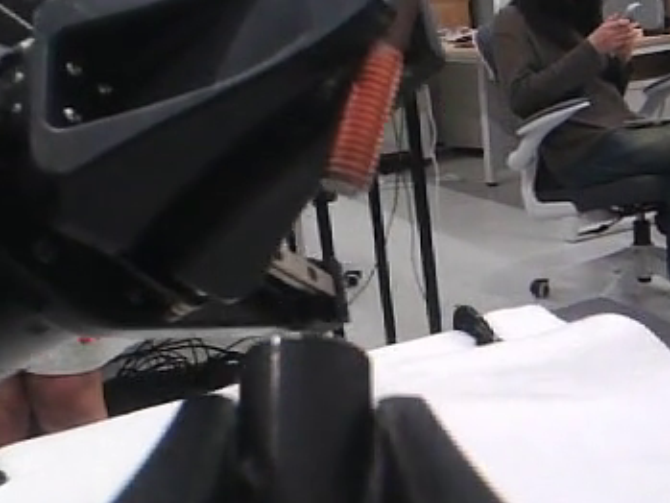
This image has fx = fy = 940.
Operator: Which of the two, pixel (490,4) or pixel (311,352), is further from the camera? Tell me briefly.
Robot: Pixel (490,4) is deeper.
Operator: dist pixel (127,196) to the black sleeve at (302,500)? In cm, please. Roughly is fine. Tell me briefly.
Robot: Just about 9 centimetres.
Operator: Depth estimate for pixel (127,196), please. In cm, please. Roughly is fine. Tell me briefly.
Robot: Close to 18 centimetres.
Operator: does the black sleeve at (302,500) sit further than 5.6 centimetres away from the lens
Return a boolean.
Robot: True
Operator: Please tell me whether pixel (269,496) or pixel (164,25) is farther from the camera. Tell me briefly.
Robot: Looks like pixel (164,25).
